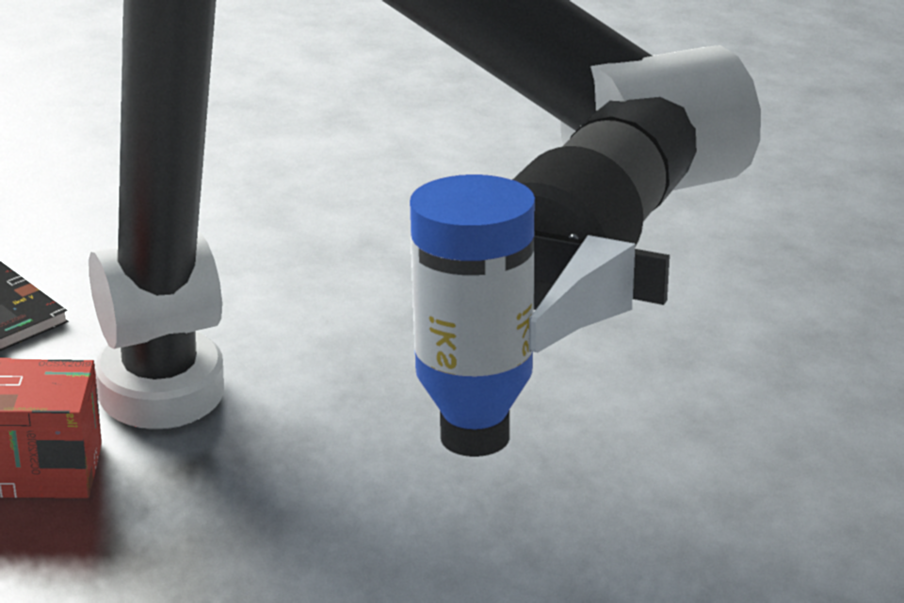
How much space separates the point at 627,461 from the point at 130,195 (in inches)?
16.57

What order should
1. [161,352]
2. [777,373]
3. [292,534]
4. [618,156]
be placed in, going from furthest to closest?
[777,373] > [161,352] > [292,534] > [618,156]

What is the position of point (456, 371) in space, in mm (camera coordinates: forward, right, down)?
(593, 2, 28)

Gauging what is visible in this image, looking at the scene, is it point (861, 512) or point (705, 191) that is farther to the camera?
point (705, 191)

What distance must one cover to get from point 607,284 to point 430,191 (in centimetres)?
9.3

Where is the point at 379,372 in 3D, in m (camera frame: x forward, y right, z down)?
(1.206, -0.059, 0.058)

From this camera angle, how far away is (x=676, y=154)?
0.744 meters

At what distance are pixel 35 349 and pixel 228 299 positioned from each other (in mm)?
171

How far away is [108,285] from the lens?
1.063 meters

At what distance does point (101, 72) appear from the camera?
165.7cm

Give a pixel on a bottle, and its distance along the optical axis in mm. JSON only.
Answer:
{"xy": [473, 303], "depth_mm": 577}

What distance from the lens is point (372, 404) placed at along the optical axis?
1.169m

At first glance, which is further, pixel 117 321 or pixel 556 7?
pixel 117 321

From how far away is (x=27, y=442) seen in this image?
102.7 cm

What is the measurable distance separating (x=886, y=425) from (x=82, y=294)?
26.92 inches

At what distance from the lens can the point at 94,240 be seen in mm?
1354

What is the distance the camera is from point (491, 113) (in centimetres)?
162.3

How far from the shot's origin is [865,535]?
3.511ft
